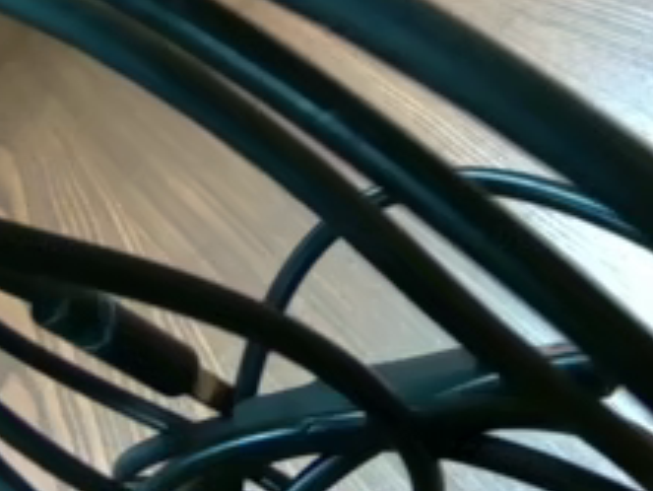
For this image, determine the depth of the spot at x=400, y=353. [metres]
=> 0.406
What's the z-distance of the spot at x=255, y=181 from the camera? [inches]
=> 20.4
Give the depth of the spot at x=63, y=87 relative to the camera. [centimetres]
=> 71.6
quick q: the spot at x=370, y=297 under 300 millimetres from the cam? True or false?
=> false
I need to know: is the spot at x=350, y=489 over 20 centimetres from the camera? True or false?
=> true
